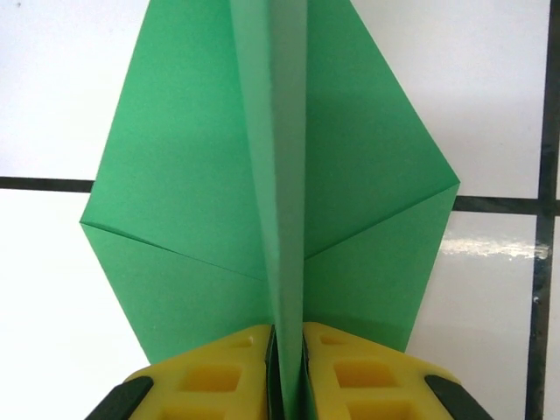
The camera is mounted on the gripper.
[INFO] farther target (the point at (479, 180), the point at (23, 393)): the point at (23, 393)
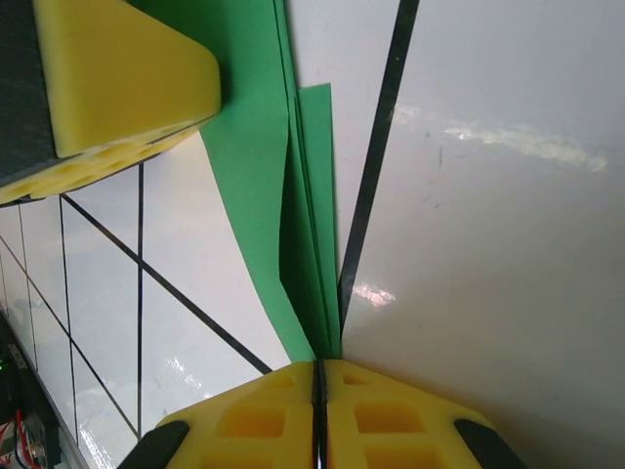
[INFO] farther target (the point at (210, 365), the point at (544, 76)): the point at (210, 365)
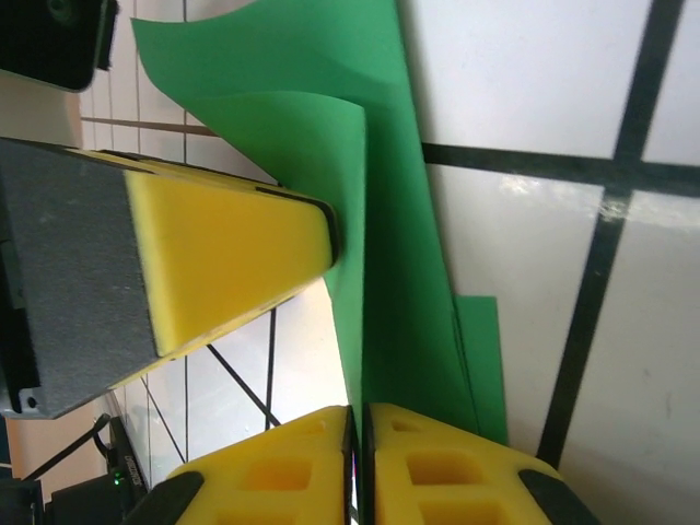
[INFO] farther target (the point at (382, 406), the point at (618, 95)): the point at (382, 406)
